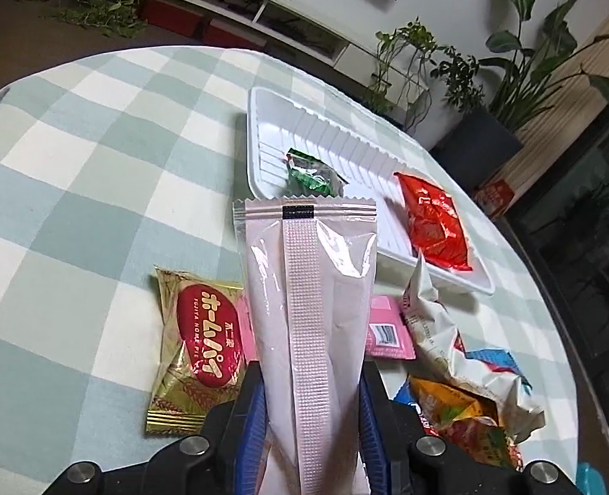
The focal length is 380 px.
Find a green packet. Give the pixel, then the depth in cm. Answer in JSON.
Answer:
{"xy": [311, 175], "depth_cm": 33.4}

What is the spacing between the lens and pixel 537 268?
274.1 centimetres

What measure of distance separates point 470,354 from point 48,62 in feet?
5.707

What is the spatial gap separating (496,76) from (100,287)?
9.842 feet

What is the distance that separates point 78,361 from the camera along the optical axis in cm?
15.7

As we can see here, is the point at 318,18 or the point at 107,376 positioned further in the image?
the point at 318,18

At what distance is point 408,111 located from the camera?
2.412m

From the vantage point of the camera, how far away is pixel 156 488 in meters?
0.060

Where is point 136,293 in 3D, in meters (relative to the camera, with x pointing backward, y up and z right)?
(-0.203, -0.025, -0.097)

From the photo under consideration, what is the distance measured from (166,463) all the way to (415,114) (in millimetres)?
2661

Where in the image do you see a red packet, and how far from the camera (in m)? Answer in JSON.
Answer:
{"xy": [434, 225], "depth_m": 0.408}

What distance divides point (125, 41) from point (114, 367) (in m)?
2.024

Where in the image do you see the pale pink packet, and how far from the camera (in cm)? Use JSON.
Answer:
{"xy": [308, 338], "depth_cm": 10.6}

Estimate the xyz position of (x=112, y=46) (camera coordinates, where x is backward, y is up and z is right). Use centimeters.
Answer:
(-152.3, 101.3, -94.3)

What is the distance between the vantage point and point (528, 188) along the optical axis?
272.7cm

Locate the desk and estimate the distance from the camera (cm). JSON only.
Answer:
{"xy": [34, 228], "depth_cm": 18.9}

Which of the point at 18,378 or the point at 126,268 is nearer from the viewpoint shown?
the point at 18,378

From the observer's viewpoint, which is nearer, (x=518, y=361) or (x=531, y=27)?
(x=518, y=361)

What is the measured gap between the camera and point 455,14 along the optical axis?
7.080 ft

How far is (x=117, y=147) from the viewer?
0.903 feet

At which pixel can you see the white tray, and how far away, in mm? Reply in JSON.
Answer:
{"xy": [274, 154], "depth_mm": 390}

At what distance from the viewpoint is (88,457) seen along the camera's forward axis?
0.427 ft
